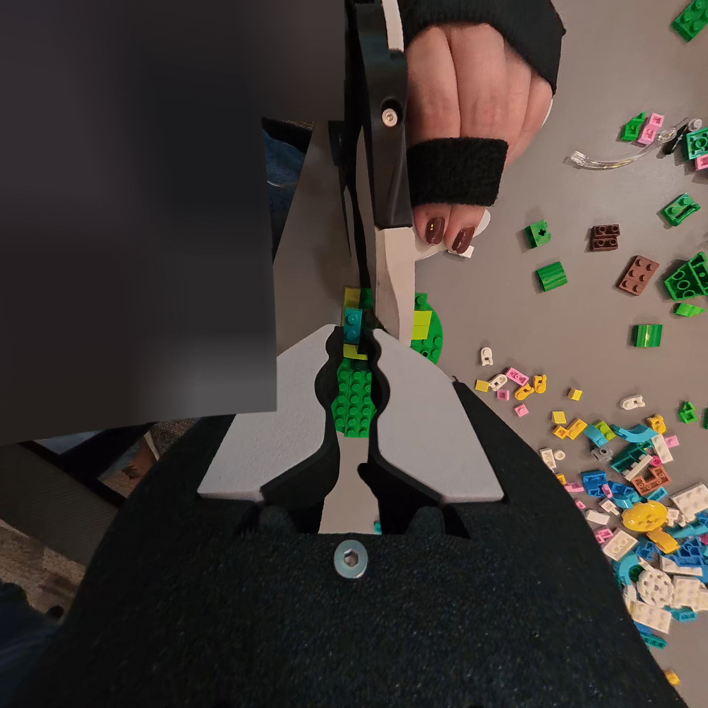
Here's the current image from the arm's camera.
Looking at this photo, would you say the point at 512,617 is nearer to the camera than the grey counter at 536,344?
Yes

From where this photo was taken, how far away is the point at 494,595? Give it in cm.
It's 4.5 cm away.

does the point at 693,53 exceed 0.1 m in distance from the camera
Yes

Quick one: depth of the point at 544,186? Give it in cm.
Roughly 21.1 cm.

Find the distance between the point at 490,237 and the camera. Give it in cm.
It's 22.0 cm away.

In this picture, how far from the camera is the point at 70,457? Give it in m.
0.364 m or so.

